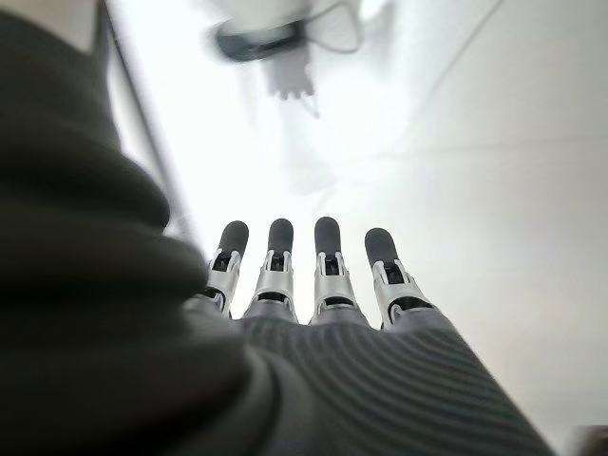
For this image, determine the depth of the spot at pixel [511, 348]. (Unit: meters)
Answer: 0.671 m
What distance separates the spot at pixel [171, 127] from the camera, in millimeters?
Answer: 564 mm
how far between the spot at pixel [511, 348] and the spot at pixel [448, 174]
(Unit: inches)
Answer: 18.9 in
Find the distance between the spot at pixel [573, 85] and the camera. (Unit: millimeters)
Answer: 421 mm
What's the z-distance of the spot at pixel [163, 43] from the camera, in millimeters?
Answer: 495 mm
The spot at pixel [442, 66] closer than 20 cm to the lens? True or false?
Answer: False
